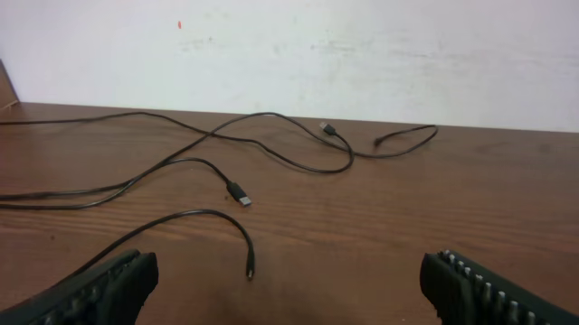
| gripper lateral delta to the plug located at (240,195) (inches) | left 2.6 |
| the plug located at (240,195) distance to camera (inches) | 14.8 |
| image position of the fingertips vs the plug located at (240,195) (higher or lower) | lower |
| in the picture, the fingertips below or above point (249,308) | above |
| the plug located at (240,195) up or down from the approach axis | down |
